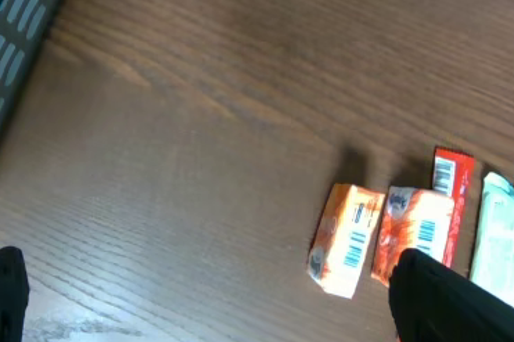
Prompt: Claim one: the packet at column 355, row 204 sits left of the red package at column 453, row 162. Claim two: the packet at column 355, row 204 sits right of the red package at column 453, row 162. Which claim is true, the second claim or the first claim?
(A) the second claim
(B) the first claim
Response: B

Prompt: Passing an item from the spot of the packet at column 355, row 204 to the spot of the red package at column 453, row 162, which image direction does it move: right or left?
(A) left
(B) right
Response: B

